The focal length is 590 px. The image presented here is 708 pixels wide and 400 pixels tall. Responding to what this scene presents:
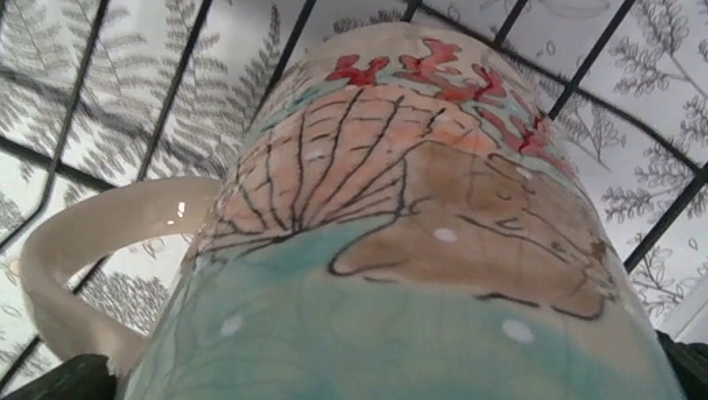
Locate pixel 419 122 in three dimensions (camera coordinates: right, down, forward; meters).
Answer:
(0.012, -0.014, 0.103)

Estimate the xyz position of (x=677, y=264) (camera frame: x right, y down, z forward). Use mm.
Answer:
(127, 25, 224)

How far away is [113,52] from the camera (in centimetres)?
19.7

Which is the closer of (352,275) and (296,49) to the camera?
(352,275)

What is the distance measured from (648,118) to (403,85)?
124mm

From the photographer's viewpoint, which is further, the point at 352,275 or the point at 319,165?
the point at 319,165

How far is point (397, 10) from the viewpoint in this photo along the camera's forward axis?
0.185 m

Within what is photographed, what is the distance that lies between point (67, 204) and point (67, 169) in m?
0.014

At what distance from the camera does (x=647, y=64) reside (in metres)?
0.189

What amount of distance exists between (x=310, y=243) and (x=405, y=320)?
0.019 meters

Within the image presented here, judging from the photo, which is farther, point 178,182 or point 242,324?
point 178,182

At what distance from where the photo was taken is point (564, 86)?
19.4cm

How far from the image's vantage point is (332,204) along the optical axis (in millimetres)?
84

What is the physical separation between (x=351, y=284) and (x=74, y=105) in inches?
6.76

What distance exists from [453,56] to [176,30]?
0.327 feet

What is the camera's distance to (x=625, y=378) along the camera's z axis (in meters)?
0.069

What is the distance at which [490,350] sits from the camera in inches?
2.52

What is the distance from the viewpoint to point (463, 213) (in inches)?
3.23

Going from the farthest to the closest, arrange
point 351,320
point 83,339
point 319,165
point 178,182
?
point 178,182 → point 83,339 → point 319,165 → point 351,320

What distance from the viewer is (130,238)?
0.561 feet

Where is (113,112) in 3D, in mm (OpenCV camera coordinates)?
(-83, -31, 206)

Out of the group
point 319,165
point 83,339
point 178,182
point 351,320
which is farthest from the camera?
point 178,182

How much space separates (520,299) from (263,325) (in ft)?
0.101
